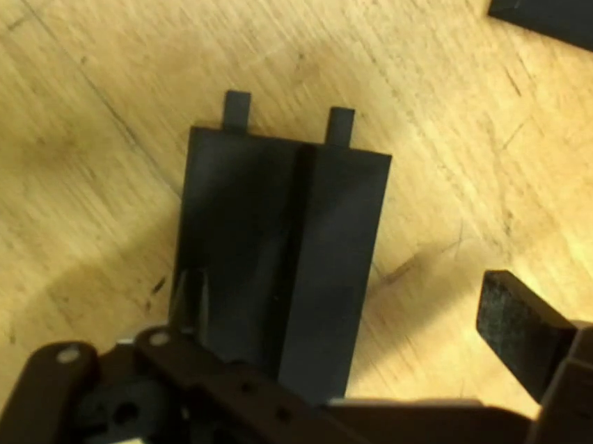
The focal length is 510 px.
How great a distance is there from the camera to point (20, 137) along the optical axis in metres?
0.147

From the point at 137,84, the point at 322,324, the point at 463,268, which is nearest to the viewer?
the point at 137,84

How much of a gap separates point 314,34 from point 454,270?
101 millimetres

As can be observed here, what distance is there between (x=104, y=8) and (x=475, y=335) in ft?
0.584

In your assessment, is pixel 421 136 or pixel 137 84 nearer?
pixel 137 84

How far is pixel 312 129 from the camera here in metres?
0.171

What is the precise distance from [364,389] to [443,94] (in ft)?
0.373

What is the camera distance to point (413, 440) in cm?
8.9

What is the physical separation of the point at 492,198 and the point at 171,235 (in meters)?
0.117

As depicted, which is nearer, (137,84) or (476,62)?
(137,84)

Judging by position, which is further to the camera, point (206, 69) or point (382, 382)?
point (382, 382)

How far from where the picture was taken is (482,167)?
0.191m

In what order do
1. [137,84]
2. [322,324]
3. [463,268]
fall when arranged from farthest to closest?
[463,268]
[322,324]
[137,84]

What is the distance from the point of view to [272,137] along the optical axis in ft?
0.525

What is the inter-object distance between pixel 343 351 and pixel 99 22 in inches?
5.20

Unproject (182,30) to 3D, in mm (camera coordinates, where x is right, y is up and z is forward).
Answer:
(-35, 59, 153)

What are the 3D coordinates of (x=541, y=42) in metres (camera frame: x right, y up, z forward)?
(0.084, 0.062, 0.185)

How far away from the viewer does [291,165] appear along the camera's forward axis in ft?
0.535

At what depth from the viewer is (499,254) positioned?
0.202 meters

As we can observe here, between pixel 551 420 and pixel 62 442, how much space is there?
80mm

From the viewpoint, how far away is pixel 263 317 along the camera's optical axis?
0.172 meters

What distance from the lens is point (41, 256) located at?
0.515 feet

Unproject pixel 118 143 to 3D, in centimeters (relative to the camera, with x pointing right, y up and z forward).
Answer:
(-5.6, 2.5, 15.5)
